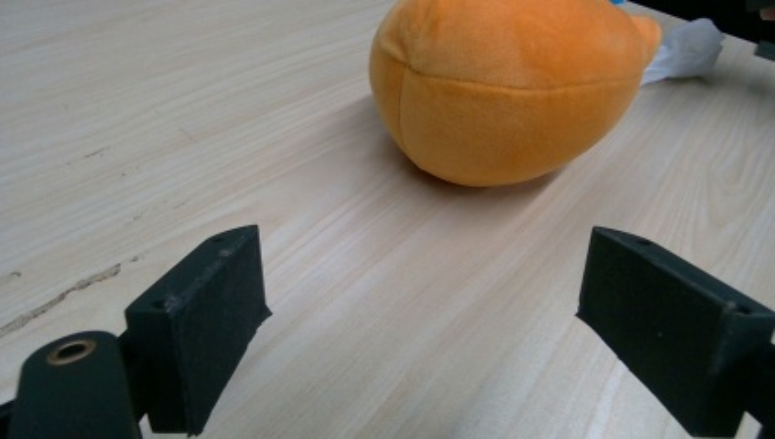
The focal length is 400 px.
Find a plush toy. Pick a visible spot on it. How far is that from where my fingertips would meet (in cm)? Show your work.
Where the fingertips would meet: pixel (423, 242), depth: about 11.2 cm
Plush toy: pixel (505, 77), depth: about 15.1 cm
Ahead = object depth - fingertip depth = 15.1 - 11.2 = 3.9 cm
Right of the fingertips: about 3.5 cm
Down from the fingertips: about -6.1 cm
Distance = sqrt(ahead^2 + right^2 + down^2) = sqrt(3.9^2 + 3.5^2 + (-6.1)^2) = 8.0 cm
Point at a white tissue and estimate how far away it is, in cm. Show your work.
Position in the image: (690, 50)
Opposite edges: (677, 25), (685, 76)
Apparent size = sqrt((685 - 677)^2 + (76 - 25)^2) = 52 px
Real size: about 4.2 cm
Distance from the camera = focal length * real size / apparent size = 400 * 4.2 / 52 = 32.3 cm
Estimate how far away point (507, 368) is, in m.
0.16
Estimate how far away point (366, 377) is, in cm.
14.9
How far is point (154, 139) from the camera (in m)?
0.23
